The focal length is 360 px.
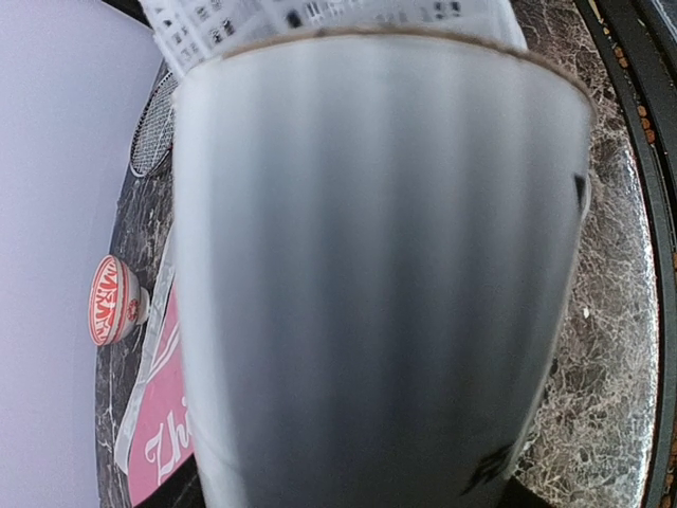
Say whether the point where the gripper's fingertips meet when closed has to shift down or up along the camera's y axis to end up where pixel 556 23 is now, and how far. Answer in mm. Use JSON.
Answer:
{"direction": "up", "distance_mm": 215}

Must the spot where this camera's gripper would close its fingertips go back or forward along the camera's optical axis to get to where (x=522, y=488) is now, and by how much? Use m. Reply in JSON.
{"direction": "back", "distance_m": 0.036}

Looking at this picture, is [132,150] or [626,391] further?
[132,150]

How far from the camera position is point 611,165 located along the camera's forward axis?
0.153m

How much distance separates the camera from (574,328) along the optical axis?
15.3 cm

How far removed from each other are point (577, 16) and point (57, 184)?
743mm

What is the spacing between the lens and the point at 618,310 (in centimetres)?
14.0

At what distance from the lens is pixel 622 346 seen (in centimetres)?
13.5

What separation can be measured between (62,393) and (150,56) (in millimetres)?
724

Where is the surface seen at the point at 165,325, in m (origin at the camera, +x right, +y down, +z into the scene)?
(-0.174, 0.074, 0.355)

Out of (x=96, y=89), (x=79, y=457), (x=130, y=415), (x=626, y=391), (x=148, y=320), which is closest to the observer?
(x=626, y=391)

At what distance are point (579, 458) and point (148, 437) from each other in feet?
1.306

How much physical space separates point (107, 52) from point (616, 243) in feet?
2.866

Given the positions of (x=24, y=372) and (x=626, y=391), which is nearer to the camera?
(x=626, y=391)

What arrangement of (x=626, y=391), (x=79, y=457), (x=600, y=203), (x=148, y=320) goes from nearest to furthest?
1. (x=626, y=391)
2. (x=600, y=203)
3. (x=148, y=320)
4. (x=79, y=457)

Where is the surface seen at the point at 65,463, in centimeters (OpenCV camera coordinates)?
(-47.1, 36.9, 45.2)

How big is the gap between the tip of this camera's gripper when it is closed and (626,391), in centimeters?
14.9

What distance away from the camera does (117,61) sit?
0.611 m

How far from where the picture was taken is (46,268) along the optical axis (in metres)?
0.489

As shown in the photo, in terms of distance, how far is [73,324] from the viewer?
521mm

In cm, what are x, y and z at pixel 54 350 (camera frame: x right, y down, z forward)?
(-47.2, 16.4, 48.4)

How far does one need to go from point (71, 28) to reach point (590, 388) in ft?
3.056

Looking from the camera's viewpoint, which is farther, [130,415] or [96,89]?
[96,89]

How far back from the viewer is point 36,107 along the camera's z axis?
18.66 inches

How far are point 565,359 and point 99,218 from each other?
2.317 feet

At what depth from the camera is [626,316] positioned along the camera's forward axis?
0.137m

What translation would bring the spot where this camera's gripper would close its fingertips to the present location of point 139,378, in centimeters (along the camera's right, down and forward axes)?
(-23.5, 9.6, 29.3)
